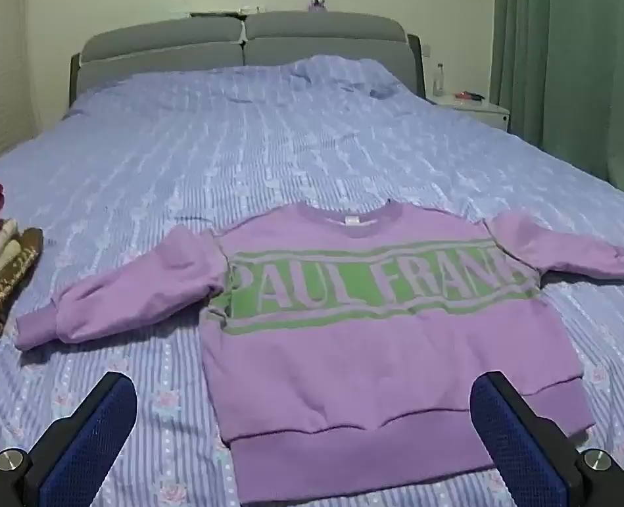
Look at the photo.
- Identify whichever of the surface at (331,33) and the surface at (553,406) lies farther from the camera.
- The surface at (331,33).
- Say the depth of the surface at (340,45).
- 1.88 m.
- What's the range from the camera to the surface at (584,238)?
- 0.53 m.
- How much farther from the camera is the surface at (559,138) than the surface at (364,381)?
- 1.37 m.
